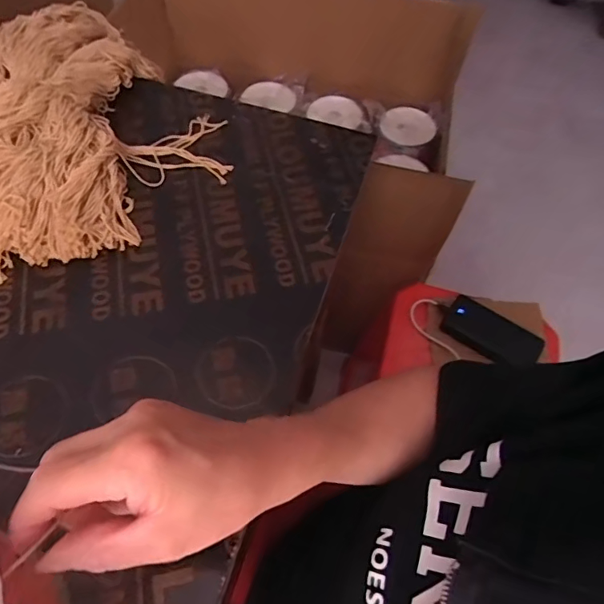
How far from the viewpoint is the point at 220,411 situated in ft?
1.223

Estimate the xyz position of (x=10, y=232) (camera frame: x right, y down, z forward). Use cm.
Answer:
(-25.7, -6.1, 41.7)

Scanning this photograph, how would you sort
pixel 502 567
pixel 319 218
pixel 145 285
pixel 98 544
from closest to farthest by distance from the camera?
pixel 502 567, pixel 98 544, pixel 145 285, pixel 319 218

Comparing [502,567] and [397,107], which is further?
[397,107]

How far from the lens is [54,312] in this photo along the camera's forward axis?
40.4 centimetres

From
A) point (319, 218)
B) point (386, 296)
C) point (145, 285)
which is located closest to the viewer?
point (145, 285)

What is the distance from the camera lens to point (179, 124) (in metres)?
0.529

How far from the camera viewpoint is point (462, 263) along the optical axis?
6.162ft

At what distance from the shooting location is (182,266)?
0.439 meters

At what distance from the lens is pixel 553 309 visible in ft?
6.591

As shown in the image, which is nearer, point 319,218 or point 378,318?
point 319,218

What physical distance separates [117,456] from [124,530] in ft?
0.124

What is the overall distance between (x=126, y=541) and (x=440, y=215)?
661 mm

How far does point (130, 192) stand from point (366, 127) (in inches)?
27.77

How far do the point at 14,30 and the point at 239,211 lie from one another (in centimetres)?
33.3

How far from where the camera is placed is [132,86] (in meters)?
0.560

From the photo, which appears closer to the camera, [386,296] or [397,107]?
[386,296]

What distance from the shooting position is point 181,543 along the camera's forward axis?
0.740 feet

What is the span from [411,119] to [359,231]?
41.8 centimetres

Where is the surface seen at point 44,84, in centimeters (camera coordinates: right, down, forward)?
(-25.8, -21.7, 47.5)

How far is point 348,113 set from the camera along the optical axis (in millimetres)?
1087

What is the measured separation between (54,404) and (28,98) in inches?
11.89

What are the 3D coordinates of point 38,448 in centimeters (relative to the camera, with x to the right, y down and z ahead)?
(-19.2, 10.7, 34.6)
